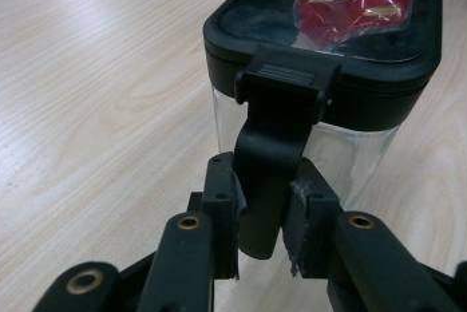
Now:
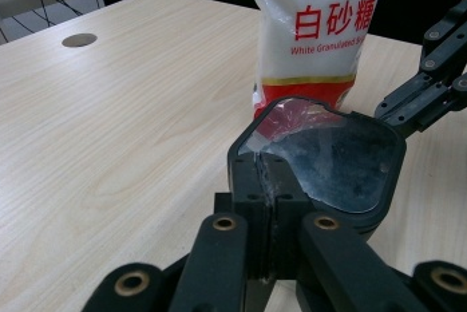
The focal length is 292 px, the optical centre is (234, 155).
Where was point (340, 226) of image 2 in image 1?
on the gripper
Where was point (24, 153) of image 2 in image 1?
[54, 62]
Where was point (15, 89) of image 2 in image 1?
[40, 7]
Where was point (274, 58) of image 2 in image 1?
out of view
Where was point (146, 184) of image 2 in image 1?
[183, 88]
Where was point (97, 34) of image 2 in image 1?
out of view
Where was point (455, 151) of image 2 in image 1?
out of view
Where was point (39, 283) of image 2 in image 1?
[76, 174]
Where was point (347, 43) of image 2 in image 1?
out of view
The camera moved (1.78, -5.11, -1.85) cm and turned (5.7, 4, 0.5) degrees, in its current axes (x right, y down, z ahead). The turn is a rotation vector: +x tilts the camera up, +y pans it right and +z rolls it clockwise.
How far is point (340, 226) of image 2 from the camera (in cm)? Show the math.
Match in image 1: it moves with the camera, so can't triangulate
Depth ≈ 7.0 cm
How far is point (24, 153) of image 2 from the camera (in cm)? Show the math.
Match in image 1: (54, 62)
Lens distortion: small
With the camera's turn undone = (54, 62) rotated by (-5.7, -4, -0.5) degrees = (29, 91)
Parallax in y = 91 − 153 = -62 px
Pixels from centre = 91 − 155 = -64 px
Depth = (focal length × move down − pixels from centre × move ahead) ÷ parallax = (292 × (-5.11) − (-64) × (-1.85)) ÷ (-62) = (-1492.12 − 118.4) ÷ (-62) = -1610.52 ÷ (-62) = 26.0 cm
